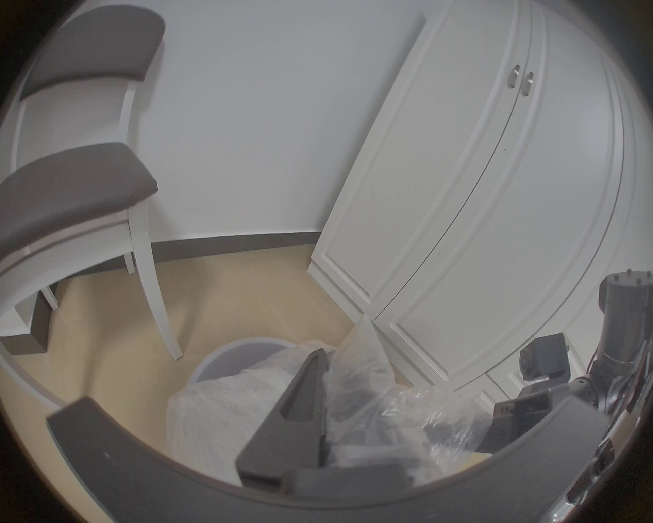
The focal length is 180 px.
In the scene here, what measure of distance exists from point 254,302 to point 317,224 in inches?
24.12

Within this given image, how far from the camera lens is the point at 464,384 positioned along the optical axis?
0.420 metres

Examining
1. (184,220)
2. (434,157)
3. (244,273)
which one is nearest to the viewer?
(434,157)

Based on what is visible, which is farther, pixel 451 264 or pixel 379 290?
pixel 379 290

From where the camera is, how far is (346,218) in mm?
661

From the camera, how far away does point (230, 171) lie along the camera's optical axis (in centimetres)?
51.9

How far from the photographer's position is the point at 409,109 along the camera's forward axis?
420 millimetres

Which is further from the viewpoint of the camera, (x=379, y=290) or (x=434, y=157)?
(x=379, y=290)

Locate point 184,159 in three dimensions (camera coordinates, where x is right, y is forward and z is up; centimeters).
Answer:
(-42.9, 39.2, 31.0)

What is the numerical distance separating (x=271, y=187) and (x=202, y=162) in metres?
0.293

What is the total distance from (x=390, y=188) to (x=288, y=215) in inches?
19.97

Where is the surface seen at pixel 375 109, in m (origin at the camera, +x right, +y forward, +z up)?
(0.245, 0.694, 0.772)

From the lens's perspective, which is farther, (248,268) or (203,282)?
(248,268)

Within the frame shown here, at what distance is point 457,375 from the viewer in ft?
1.427

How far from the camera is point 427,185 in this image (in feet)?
1.464

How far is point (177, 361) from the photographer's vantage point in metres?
0.329

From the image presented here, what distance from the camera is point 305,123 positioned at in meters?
0.568

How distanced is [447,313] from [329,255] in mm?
494

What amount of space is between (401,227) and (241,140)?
595 mm

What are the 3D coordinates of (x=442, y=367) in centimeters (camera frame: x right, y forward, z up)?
(39.3, 47.5, -35.6)

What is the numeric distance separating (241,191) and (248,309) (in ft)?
1.430

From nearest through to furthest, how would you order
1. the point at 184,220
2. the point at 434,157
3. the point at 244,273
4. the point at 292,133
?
1. the point at 434,157
2. the point at 184,220
3. the point at 292,133
4. the point at 244,273

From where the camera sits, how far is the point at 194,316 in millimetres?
447
